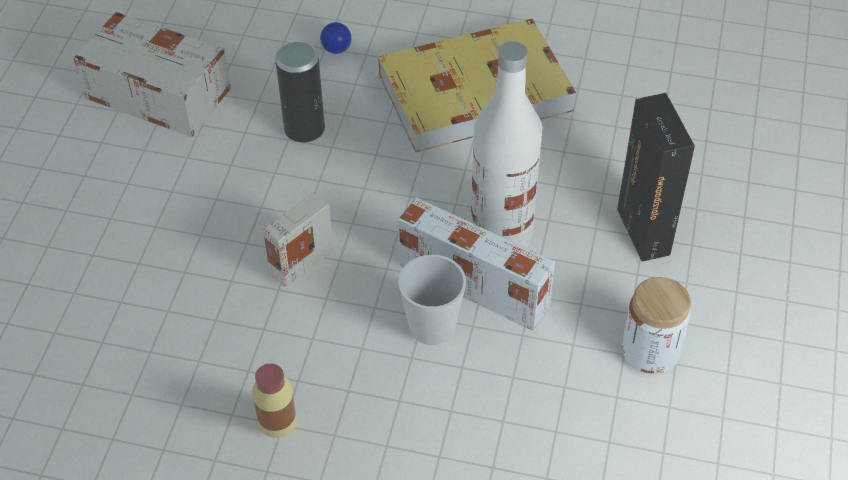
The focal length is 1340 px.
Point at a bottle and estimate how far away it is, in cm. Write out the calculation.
Location: (507, 153)
Edges: (473, 142), (540, 145)
Size in pixels = √((540 − 473)² + (145 − 142)²) = 67 px
Real size ≈ 7.4 cm
Distance from the camera = focal length × real size / size in pixels = 1340 × 7.4 / 67 = 148.0 cm
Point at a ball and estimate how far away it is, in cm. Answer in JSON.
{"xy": [335, 38], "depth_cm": 180.0}
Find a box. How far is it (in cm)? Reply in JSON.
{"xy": [654, 176], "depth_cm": 149.6}
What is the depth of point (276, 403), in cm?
140.6
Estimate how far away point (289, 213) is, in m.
1.541
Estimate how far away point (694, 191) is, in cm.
167.4
